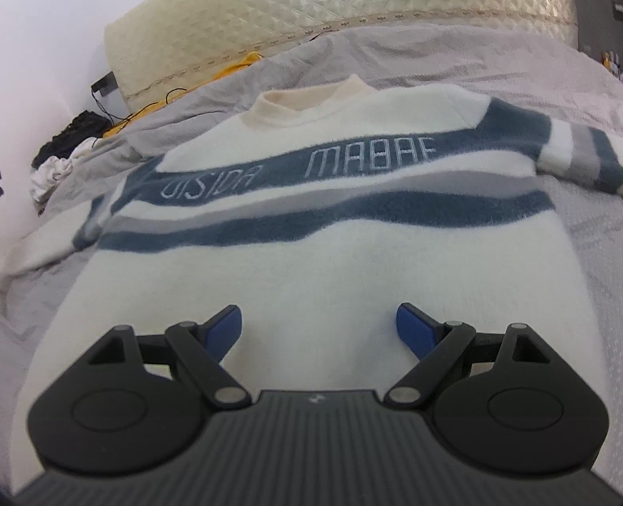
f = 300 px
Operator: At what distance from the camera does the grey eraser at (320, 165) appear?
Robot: I can't answer that: there isn't a grey eraser in the photo.
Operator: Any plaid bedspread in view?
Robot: No
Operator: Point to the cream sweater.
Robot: (353, 279)
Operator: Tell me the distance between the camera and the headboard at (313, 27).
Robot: 71.1 cm
